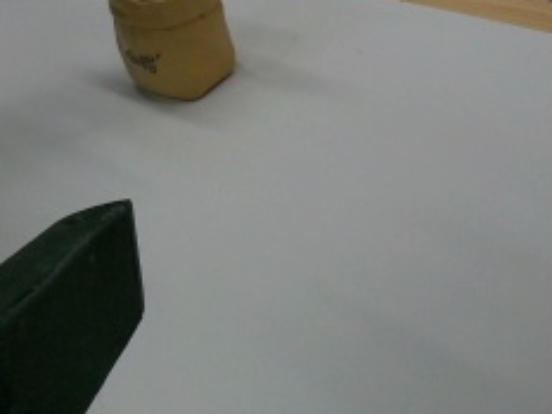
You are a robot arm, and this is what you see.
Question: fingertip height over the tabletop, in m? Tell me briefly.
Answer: The fingertips are 0.12 meters off the tabletop.

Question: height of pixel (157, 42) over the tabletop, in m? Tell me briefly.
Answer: Measured up from the tabletop, pixel (157, 42) is at 0.05 meters.

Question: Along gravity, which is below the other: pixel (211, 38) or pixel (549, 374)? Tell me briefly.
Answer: The one that's lower is pixel (549, 374).

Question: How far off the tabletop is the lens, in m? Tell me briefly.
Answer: The lens's height over the tabletop is 0.20 meters.

